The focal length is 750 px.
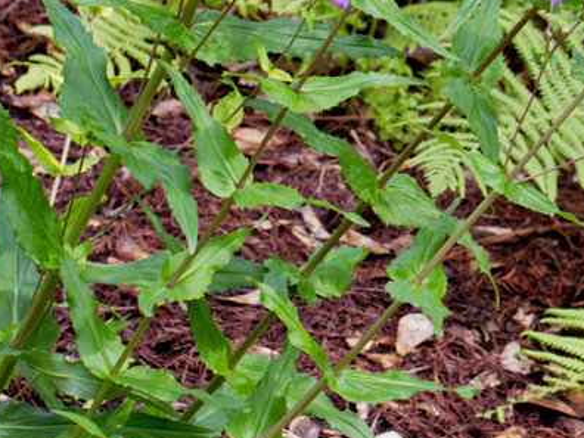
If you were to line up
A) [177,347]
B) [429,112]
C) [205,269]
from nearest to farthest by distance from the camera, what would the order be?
[205,269], [177,347], [429,112]

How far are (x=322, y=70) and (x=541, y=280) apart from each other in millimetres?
1430

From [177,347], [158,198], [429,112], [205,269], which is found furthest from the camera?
[429,112]

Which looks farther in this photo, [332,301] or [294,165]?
[294,165]

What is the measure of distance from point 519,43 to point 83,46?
2397mm

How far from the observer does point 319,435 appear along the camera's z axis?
2144 millimetres

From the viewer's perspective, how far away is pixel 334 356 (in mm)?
2387

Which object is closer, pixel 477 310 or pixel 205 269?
pixel 205 269

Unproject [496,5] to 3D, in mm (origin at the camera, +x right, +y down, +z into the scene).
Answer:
(356, -373, 1292)

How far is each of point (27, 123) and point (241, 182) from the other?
218 centimetres

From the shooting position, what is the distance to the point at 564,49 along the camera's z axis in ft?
10.4

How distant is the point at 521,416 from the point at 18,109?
2.31 m

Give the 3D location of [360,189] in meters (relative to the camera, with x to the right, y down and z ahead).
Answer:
(0.12, -0.05, 1.25)

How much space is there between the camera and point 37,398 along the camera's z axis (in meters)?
2.07

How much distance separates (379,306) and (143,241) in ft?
2.83

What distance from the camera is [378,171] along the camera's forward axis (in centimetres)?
329

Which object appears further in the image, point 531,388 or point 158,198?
point 158,198

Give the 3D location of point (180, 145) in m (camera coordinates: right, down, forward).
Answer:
(-0.46, -0.30, 3.12)

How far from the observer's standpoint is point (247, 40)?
1.24 metres

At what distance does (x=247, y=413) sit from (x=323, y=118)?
232 centimetres

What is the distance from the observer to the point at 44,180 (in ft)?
9.45

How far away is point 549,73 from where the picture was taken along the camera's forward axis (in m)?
3.21

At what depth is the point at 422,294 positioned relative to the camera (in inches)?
47.4
